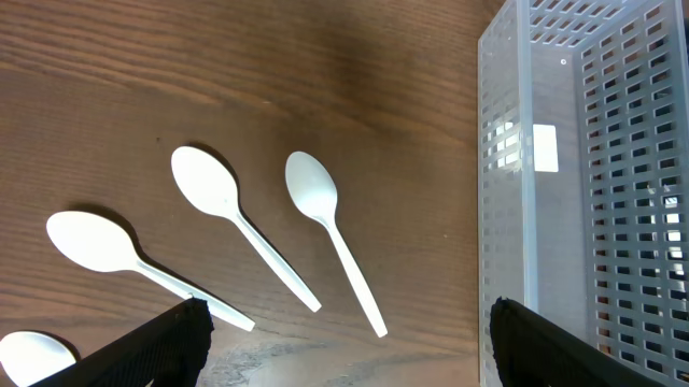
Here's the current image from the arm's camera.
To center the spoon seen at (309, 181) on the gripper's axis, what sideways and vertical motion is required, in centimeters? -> Left 3.1cm and down 4.7cm.
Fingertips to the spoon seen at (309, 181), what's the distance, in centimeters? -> 20.6cm.
